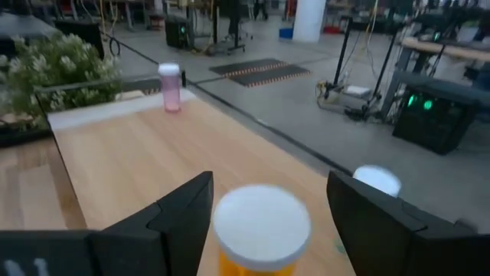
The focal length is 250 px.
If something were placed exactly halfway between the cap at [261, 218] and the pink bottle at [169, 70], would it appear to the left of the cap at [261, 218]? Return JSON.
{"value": "yes"}
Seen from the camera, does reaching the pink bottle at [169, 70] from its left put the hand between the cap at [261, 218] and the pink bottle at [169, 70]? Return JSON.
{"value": "no"}
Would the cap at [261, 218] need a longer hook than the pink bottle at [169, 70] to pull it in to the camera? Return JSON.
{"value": "no"}
